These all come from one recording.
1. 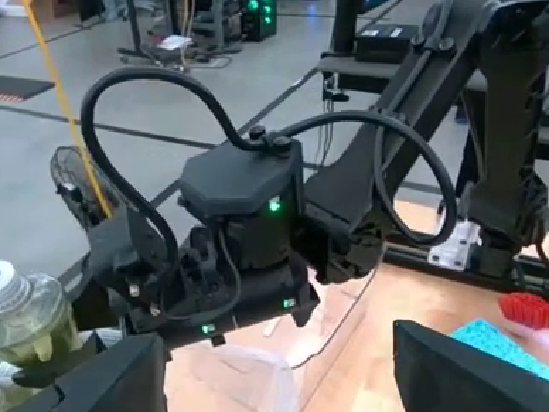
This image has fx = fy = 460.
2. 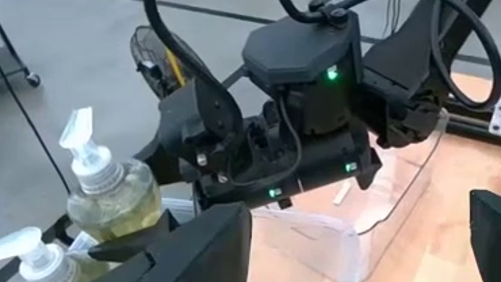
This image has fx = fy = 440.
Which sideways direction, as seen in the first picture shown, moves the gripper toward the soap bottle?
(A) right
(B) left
(B)
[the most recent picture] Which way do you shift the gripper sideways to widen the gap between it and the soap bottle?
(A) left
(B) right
(B)
